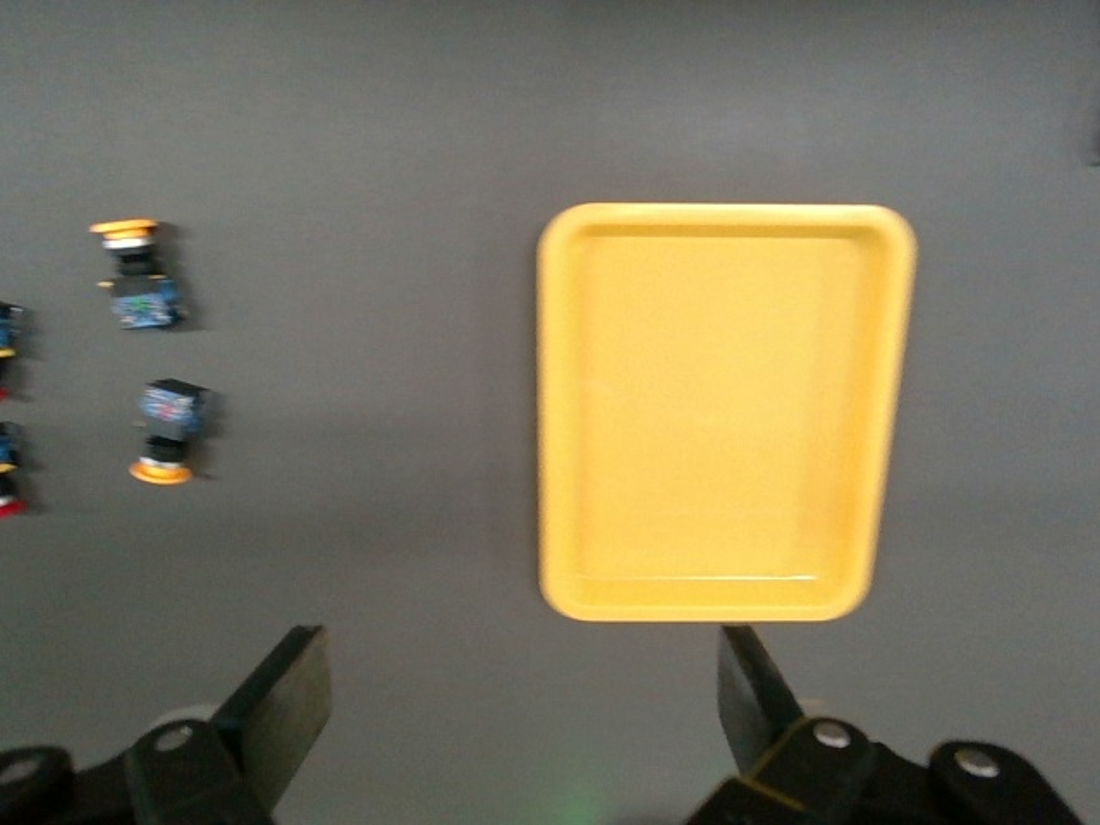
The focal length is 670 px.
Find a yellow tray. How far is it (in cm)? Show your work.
Pixel: (724, 342)
Edges: (540, 411), (893, 414)
Apparent size = sqrt((893 - 540)^2 + (414 - 411)^2) = 353 px
Actual size ≈ 27.0 cm
Distance from the camera = focal length * actual size / apparent size = 670 * 27.0 / 353 = 51.2 cm
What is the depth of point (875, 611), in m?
0.584
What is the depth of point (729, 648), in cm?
13.8
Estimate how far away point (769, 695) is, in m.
0.117
